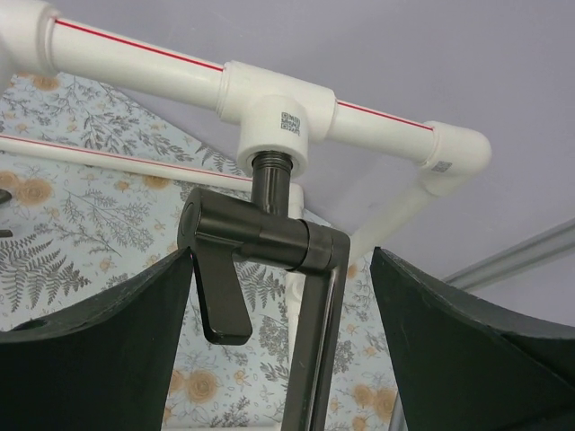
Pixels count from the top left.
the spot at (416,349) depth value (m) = 0.101
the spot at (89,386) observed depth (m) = 0.072
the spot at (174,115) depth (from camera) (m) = 0.632
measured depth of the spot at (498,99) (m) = 0.396
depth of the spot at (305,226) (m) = 0.171
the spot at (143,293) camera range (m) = 0.099
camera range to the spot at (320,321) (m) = 0.172
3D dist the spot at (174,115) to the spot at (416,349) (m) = 0.623
